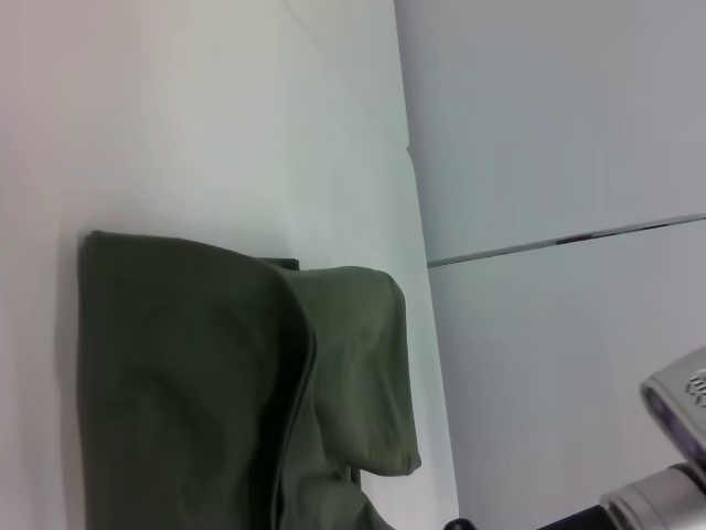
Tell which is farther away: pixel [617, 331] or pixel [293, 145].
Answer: pixel [617, 331]
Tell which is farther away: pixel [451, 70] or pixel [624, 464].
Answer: pixel [451, 70]
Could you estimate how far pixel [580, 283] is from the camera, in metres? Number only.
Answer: 0.804
